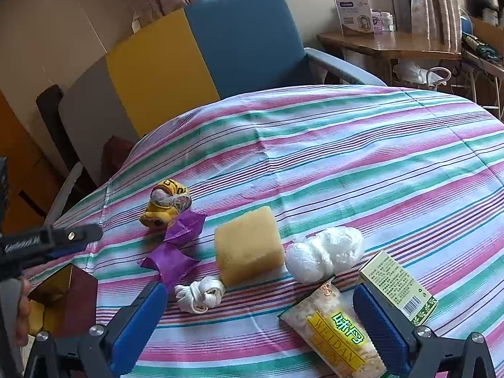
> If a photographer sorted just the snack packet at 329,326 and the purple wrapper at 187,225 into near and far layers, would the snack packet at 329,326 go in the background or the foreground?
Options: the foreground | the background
the foreground
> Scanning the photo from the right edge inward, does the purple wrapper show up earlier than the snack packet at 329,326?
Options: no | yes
no
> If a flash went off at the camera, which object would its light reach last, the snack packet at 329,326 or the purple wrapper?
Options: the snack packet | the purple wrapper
the purple wrapper
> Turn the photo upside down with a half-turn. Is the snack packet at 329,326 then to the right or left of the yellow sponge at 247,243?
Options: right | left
left
